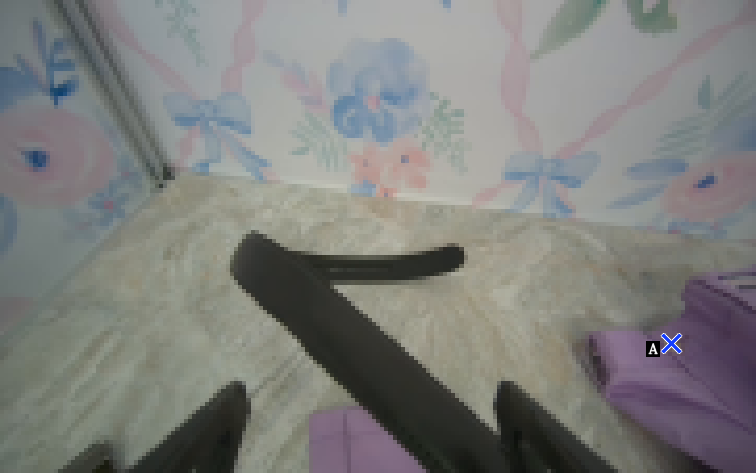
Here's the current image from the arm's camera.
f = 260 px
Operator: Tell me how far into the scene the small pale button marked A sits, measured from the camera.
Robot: approx. 0.284m
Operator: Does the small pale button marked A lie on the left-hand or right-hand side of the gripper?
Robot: right
